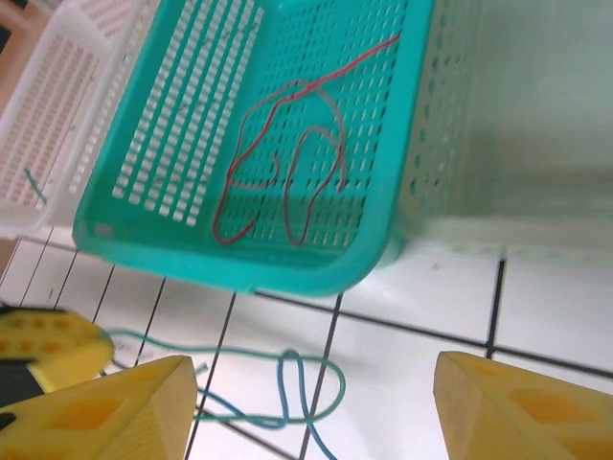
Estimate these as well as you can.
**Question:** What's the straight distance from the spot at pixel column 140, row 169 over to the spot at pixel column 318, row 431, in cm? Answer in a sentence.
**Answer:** That's roughly 24.9 cm.

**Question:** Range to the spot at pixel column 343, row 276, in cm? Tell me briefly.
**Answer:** 15.2 cm, roughly.

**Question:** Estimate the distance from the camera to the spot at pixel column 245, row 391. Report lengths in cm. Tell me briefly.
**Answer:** 28.4 cm or so.

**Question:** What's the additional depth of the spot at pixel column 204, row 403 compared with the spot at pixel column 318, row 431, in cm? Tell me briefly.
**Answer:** Around 5.6 cm, I think.

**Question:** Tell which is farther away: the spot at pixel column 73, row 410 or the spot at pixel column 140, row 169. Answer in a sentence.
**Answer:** I think the spot at pixel column 140, row 169.

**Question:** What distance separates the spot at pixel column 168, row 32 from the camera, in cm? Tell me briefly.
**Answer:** 33.7 cm, roughly.

